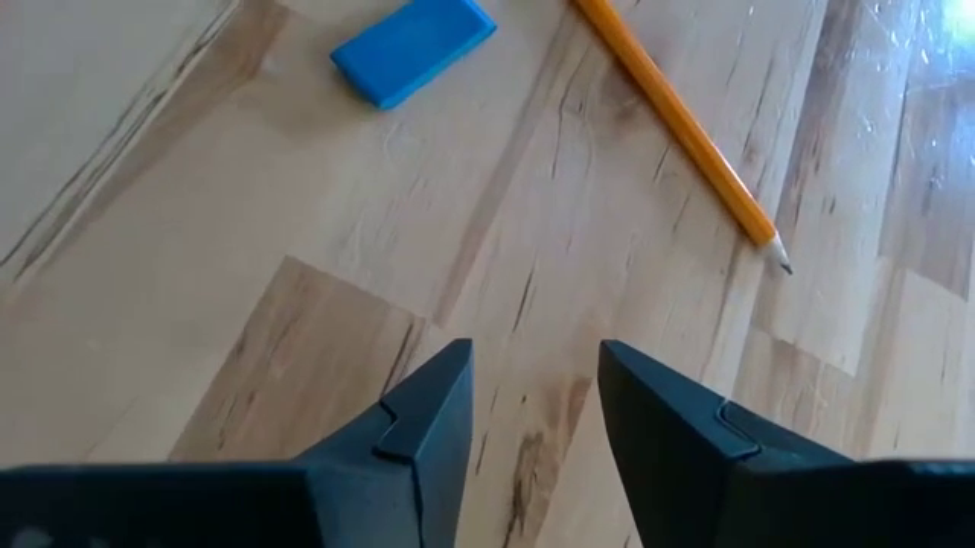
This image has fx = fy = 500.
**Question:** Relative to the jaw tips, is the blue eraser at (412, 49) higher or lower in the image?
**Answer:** higher

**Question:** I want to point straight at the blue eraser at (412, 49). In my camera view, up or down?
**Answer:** up

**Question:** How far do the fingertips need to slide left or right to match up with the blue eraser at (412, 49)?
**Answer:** 3.4 centimeters left

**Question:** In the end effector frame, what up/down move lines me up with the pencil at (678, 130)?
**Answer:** 4.3 centimeters up

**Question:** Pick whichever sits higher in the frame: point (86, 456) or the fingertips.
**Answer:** the fingertips

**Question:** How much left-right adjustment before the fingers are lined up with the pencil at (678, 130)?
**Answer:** 4.8 centimeters right

